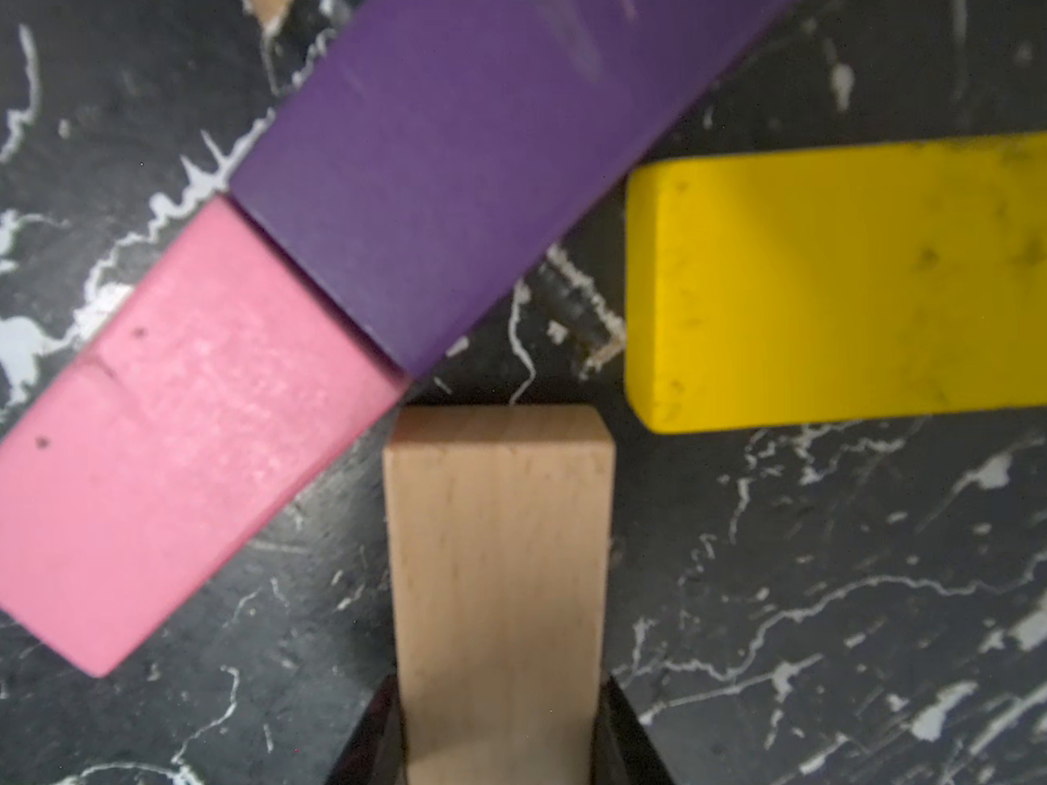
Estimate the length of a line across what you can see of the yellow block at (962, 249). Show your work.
Physical size ≈ 3.0 cm
Edge pixels: (954, 140), (975, 410)
Apparent size = √((975 − 954)² + (410 − 140)²) = 271 px
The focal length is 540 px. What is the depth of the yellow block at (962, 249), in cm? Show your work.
Depth = focal length × physical size ÷ apparent size = 540 × 3.0 ÷ 271 = 6.0 cm
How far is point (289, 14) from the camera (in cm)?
6.4
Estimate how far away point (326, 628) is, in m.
0.090
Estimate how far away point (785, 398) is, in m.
0.065
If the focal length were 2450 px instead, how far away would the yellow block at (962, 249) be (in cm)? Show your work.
Depth = focal length × physical size ÷ apparent size = 2450 × 3.0 ÷ 271 = 27.1 cm
